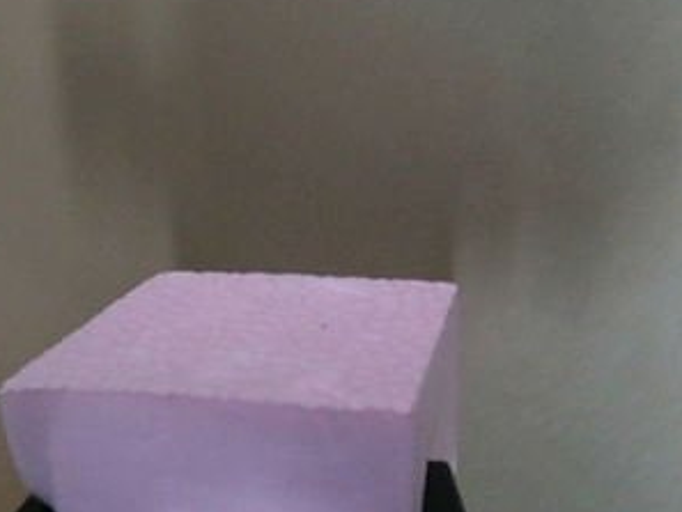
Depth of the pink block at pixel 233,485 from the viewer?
0.122 meters
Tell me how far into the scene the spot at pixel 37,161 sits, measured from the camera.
0.230 meters
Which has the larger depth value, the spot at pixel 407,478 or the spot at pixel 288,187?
the spot at pixel 288,187
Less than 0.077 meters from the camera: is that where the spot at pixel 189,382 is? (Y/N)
N
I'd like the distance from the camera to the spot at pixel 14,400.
0.125 meters
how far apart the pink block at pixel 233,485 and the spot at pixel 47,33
0.145 meters
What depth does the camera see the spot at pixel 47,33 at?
0.220 meters
